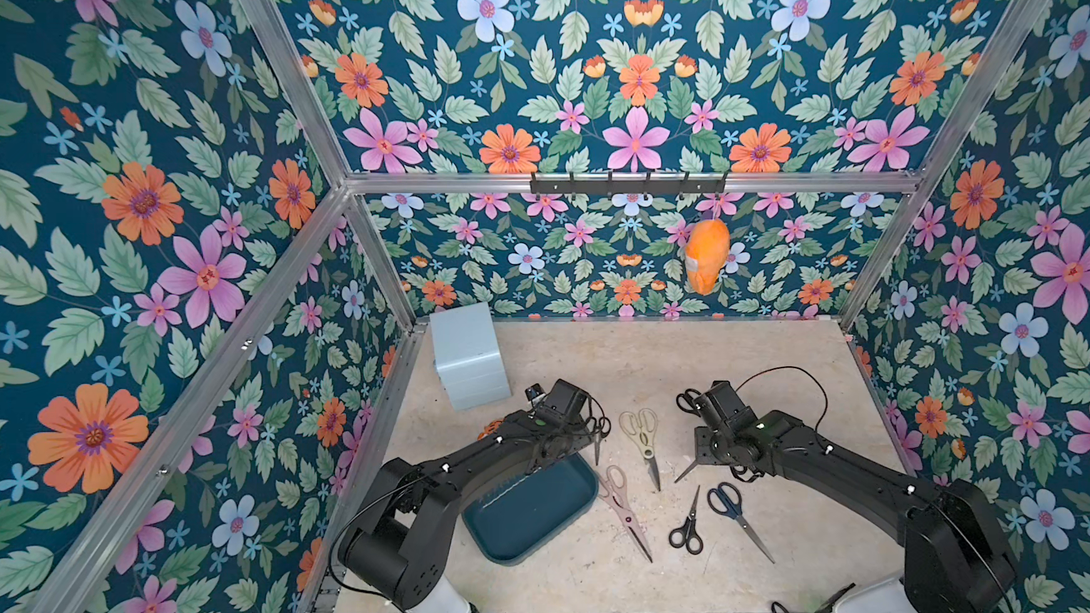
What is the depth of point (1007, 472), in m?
0.786
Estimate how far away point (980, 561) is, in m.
0.423
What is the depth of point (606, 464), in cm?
96.7
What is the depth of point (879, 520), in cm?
49.6
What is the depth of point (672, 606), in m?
0.795
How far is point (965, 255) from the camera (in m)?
0.866
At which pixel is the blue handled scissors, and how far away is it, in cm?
(725, 498), 90.8 cm
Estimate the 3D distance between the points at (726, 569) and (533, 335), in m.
0.714
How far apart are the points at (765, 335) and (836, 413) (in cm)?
26.9
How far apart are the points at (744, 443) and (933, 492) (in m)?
0.216
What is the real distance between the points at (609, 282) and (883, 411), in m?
0.739
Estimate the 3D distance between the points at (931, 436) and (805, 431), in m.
0.558
